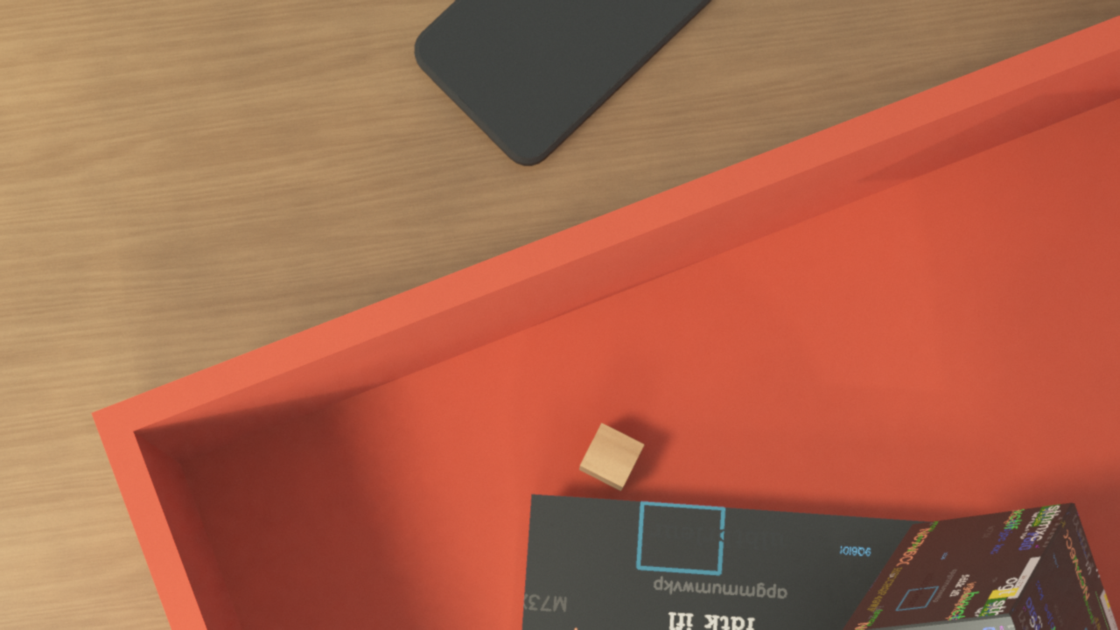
What is the true 3D distance from point x=947, y=150 to the cube at pixel x=611, y=457?
1) 6.7 in
2) 20.3 in
3) 11.6 in
4) 35.5 in
1

What is the true 3D distance from point x=985, y=436 to point x=424, y=618?
1) 18.2 in
2) 8.8 in
2

What is the true 3D distance from point x=1065, y=271 to point x=328, y=608?
1) 7.5 in
2) 4.6 in
3) 12.2 in
3

What is the true 3D distance from point x=273, y=549 to point x=853, y=332?
1) 4.3 in
2) 9.3 in
2

Tell me the distance from the camera to point x=985, y=436.
1) 80.3 in
2) 351.2 in
3) 167.9 in
4) 38.4 in
4

